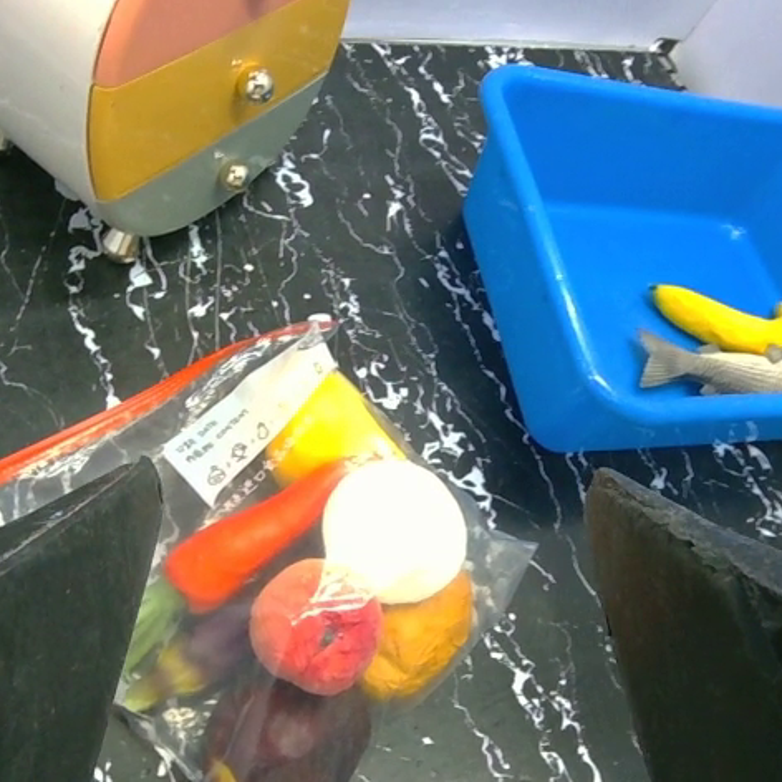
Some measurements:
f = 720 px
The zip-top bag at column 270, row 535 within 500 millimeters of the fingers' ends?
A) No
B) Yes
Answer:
B
